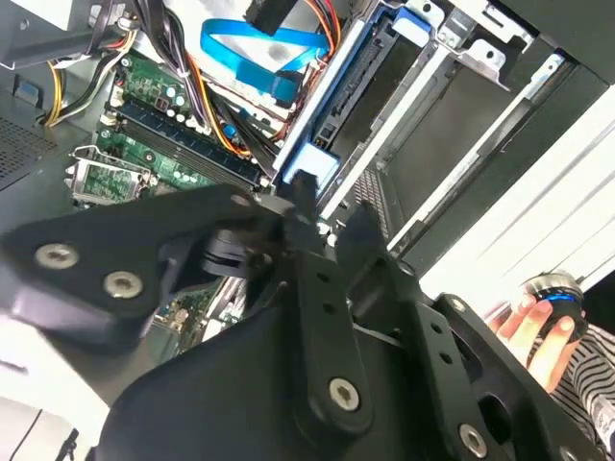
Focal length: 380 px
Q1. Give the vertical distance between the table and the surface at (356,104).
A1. 14.7 cm.

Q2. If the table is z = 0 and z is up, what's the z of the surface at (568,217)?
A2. 0.0 cm.

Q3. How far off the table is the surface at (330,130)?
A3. 14.7 cm.

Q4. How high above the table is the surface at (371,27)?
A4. 13.9 cm.

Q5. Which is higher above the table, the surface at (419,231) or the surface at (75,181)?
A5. The surface at (419,231).

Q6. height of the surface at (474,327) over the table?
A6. 26.2 cm.

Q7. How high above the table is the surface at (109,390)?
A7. 30.5 cm.

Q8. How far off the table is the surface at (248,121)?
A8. 5.2 cm.

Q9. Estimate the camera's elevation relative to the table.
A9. 34.2 cm.

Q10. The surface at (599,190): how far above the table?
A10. 0.0 cm.

